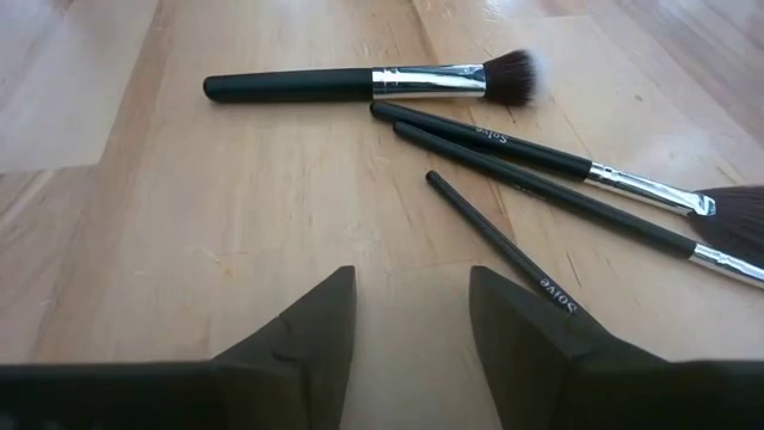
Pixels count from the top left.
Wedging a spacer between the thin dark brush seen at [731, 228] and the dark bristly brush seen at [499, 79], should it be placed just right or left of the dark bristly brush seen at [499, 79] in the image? Right
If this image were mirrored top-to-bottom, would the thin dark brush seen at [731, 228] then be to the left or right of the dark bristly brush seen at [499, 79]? Right
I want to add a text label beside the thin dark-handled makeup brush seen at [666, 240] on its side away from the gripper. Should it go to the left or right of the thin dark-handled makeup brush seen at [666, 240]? Right
